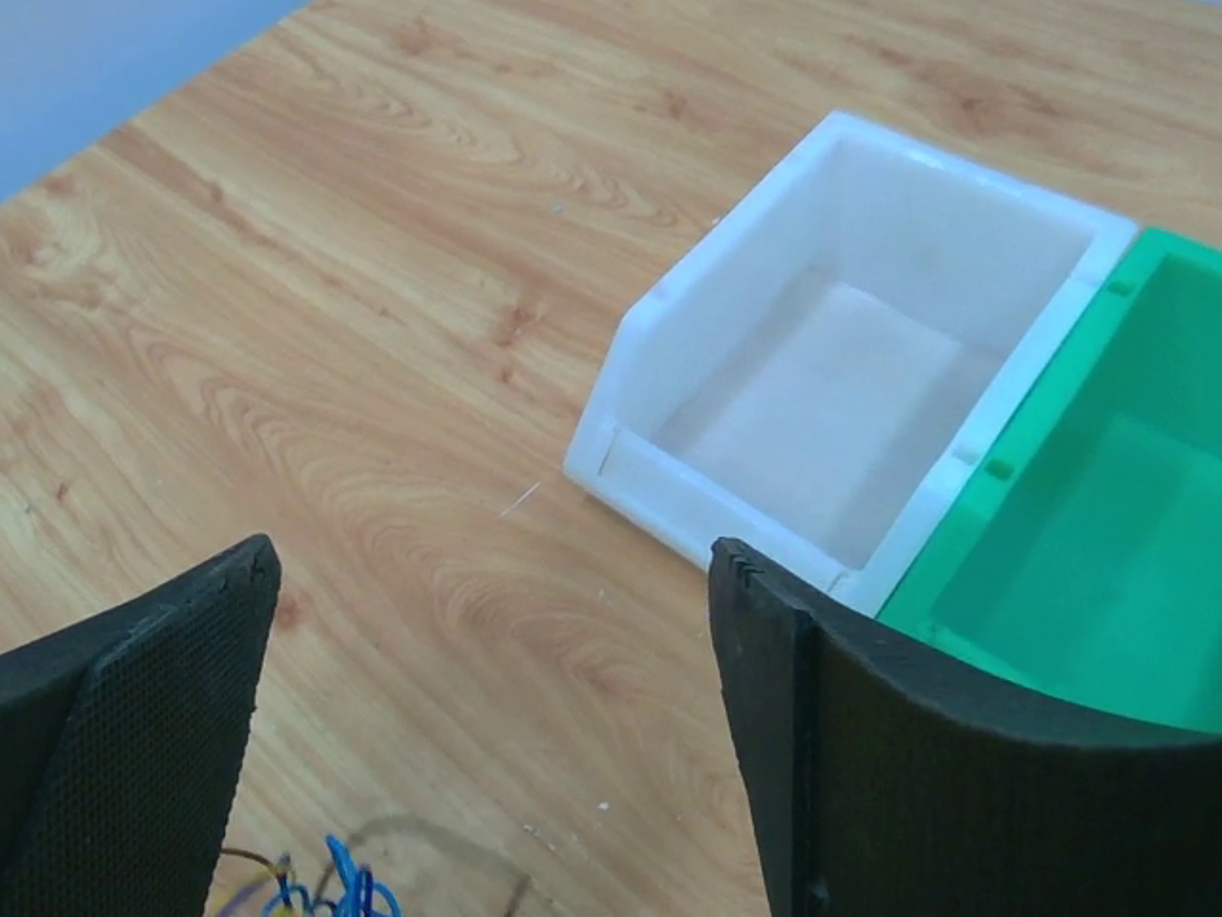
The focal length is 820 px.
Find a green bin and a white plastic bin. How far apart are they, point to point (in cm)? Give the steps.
Green bin: pixel (1127, 572), depth ≈ 29.7 cm
White plastic bin: pixel (829, 354), depth ≈ 36.3 cm
Offset across the image ≈ 12.2 cm
Depth offset = 36.3 − 29.7 = 6.6 cm
Total distance = √(offset across the image² + depth offset²) = √(12.2² + 6.6²) = 13.9 cm
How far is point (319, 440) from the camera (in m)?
0.371
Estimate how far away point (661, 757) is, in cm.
28.2
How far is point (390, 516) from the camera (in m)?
0.345
